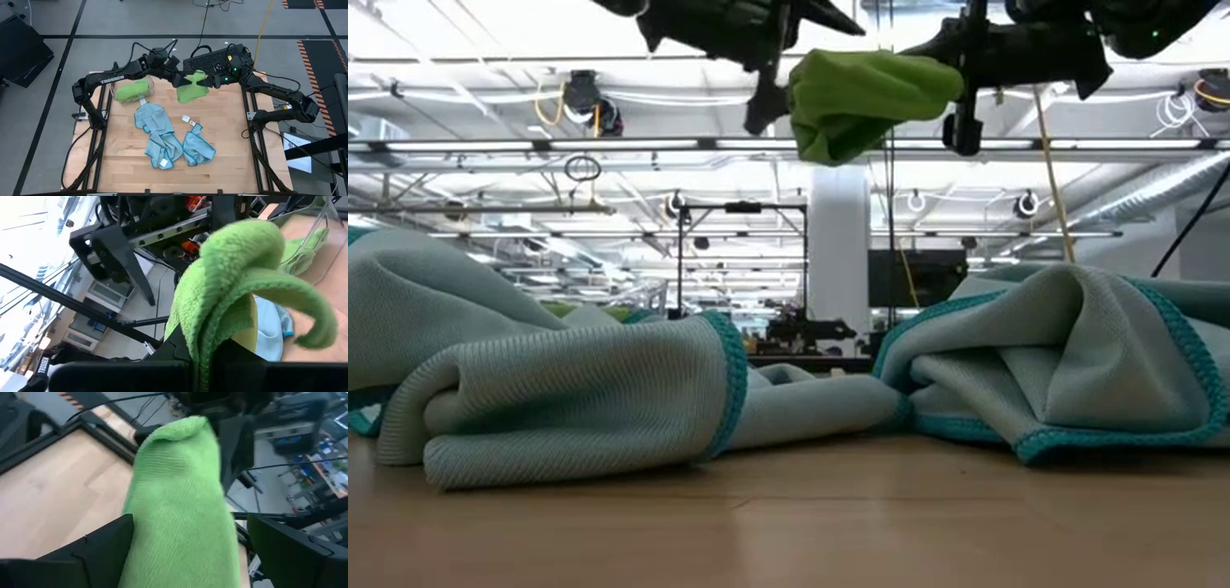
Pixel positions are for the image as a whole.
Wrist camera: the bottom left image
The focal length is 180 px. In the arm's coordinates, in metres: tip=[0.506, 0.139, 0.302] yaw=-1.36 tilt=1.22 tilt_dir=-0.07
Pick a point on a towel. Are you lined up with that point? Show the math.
Towel: at (179, 501)
Spot straight below the gripper: (191, 522)
Offset right in the image ≈ -0.014 m
Offset up in the image ≈ 0.006 m
Image right, in the arm's axes = (cos(yaw), sin(yaw)) = (cos(-1.36), sin(-1.36)) = (0.209, -0.978)
Image up, in the arm's axes = (-sin(yaw), cos(yaw)) = (0.978, 0.209)
Move = offset right × image right + offset up × image up = -0.014 × (0.209, -0.978) + 0.006 × (0.978, 0.209) = (0.003, 0.015) m
Goal = tip + move = (0.506, 0.139) + (0.003, 0.015) = (0.509, 0.154) m
Length of the move = √(0.003² + 0.015²) = 0.015 m
Lined up (within 0.02 m)? 0.015 < 0.02, so yes
